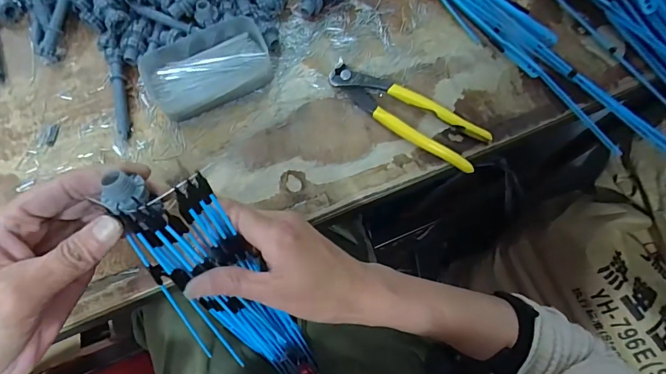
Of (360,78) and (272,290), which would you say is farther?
(360,78)

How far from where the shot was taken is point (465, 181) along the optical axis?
111.2 centimetres

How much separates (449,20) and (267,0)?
20.2 cm

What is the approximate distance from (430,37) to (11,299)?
0.414 metres

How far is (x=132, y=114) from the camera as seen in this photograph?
38.4 cm

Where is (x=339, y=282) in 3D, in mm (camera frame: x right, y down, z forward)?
(5, 68, 270)

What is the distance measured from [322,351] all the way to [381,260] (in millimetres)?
708

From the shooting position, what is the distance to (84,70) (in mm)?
402

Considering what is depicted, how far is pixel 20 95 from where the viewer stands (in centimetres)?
39.1

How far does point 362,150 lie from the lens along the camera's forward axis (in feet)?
1.232

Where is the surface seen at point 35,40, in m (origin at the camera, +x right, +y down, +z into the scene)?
(-0.308, -0.151, 0.395)

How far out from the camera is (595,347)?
33.8 cm

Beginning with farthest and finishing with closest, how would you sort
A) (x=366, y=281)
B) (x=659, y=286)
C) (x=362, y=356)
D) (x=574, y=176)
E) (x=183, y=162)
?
(x=574, y=176) > (x=659, y=286) > (x=362, y=356) > (x=183, y=162) > (x=366, y=281)

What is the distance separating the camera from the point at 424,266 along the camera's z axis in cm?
110.1

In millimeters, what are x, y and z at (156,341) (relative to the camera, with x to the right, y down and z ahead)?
(-179, 157, 387)

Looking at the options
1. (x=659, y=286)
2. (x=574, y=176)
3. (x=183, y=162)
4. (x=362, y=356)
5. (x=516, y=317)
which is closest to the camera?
(x=516, y=317)

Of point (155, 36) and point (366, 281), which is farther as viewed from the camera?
point (155, 36)

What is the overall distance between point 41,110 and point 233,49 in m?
0.204

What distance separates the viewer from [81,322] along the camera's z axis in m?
0.322

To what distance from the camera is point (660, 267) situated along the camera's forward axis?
2.427 ft

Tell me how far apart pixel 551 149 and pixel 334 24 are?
2.590 feet

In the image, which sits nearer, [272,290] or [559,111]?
[272,290]

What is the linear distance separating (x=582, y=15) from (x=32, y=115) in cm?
59.6
